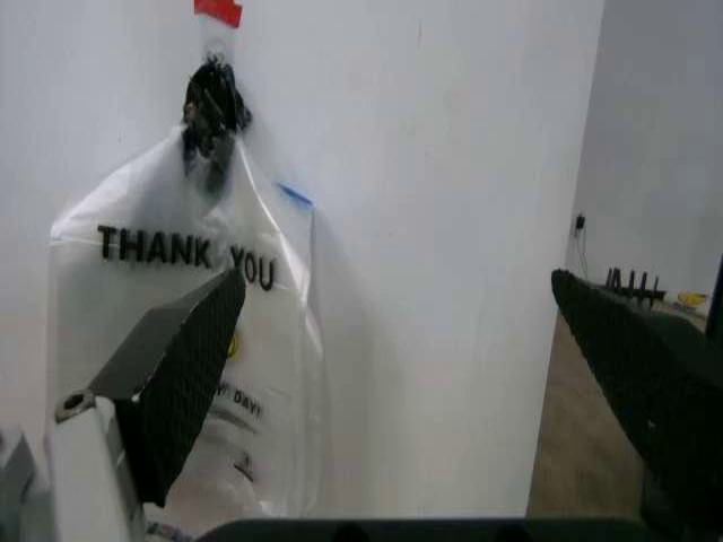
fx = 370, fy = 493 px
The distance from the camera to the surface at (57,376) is 17.1 in.
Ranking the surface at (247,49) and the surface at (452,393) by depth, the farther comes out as the surface at (452,393).
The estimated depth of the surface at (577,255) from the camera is 104.2 in.
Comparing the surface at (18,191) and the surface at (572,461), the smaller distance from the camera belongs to the surface at (18,191).
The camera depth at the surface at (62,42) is 17.9 in.
